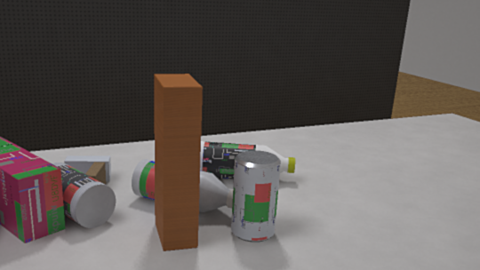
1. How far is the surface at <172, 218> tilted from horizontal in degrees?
90
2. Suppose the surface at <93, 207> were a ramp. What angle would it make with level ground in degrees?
90
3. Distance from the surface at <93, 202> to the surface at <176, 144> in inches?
7
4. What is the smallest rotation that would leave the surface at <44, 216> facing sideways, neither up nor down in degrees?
0
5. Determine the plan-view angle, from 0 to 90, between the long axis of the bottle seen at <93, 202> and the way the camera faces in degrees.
49
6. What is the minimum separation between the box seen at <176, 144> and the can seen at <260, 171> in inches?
2
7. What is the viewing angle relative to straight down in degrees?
73
